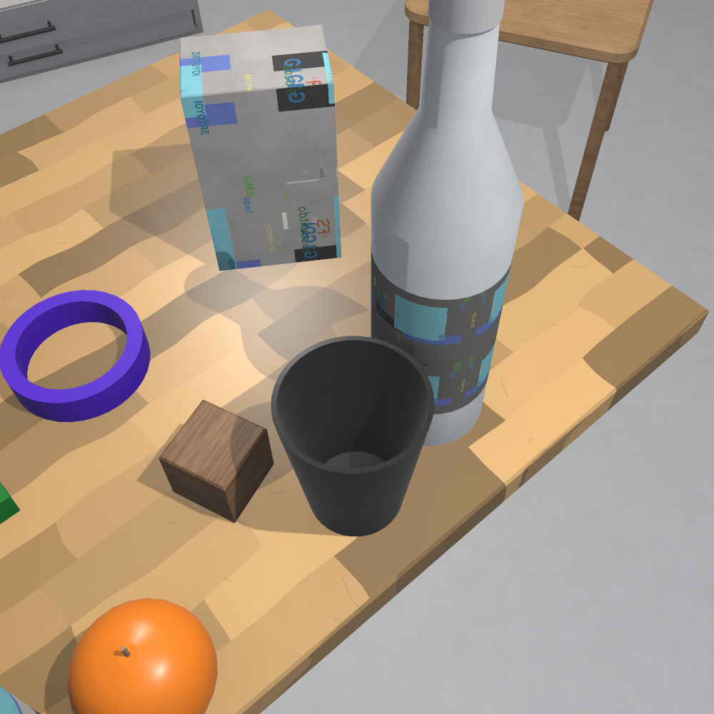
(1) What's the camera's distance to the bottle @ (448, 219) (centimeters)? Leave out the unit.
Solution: 37.4
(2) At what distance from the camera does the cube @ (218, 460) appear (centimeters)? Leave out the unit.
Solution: 47.5
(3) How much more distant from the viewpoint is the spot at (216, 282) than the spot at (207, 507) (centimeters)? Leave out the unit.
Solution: 11.6
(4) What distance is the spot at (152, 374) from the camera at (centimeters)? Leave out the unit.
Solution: 56.9
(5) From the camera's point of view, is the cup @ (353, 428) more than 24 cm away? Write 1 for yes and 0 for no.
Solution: 1
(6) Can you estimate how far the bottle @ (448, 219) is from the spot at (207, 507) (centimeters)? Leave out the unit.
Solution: 24.5
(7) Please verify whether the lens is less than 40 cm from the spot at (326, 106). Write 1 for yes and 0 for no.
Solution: 0
